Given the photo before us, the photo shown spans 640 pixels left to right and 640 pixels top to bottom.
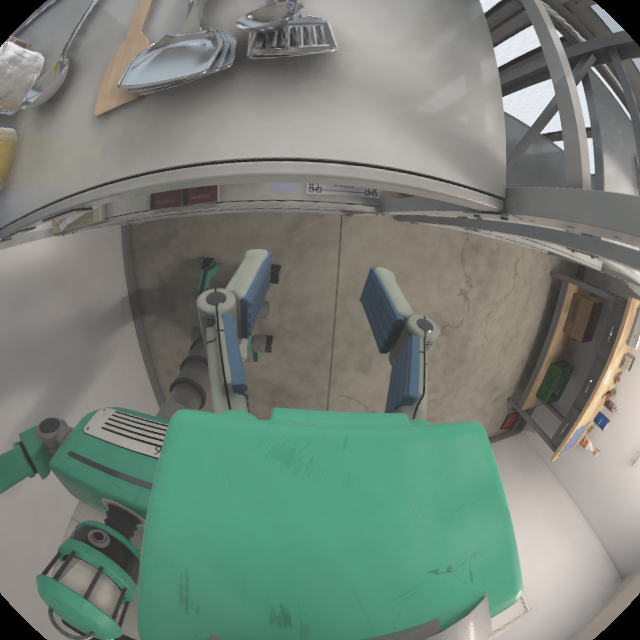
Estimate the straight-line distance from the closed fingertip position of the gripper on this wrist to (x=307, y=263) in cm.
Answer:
134.1

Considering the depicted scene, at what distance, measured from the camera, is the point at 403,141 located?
20.1 centimetres

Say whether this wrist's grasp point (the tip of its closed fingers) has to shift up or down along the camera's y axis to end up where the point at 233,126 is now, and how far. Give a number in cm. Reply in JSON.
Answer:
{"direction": "up", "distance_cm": 16.8}

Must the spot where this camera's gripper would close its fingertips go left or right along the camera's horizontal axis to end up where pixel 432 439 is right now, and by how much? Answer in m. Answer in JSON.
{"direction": "right", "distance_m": 0.024}

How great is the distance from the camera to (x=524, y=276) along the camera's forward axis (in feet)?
5.18

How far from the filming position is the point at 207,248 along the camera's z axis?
1.34 metres

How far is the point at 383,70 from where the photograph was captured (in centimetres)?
16.6

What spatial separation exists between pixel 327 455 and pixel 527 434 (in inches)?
142.95

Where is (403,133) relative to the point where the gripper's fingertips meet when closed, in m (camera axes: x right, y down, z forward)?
(0.084, -0.171, 0.072)

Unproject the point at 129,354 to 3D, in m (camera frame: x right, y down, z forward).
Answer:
(-1.218, 0.221, 1.294)

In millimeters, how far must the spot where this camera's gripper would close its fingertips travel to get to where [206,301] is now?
59

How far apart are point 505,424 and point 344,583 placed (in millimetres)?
3395

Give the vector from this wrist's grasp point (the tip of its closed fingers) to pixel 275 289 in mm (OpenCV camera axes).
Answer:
(-262, -163, 1345)

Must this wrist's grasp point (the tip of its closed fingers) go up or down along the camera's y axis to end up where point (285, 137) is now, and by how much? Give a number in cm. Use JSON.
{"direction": "up", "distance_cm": 15.4}

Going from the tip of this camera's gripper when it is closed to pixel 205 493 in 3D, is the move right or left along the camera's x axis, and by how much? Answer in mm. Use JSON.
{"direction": "left", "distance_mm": 18}

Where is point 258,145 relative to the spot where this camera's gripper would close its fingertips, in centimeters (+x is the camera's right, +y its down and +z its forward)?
(-5.7, -14.7, 6.8)

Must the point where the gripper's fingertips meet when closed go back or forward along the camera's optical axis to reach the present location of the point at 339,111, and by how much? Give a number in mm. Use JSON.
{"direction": "forward", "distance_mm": 60}

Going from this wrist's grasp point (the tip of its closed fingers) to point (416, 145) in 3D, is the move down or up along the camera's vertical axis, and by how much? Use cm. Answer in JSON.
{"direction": "up", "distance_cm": 16.1}

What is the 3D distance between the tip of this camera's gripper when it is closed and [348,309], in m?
1.45

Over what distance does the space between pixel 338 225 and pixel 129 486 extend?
142.2 centimetres
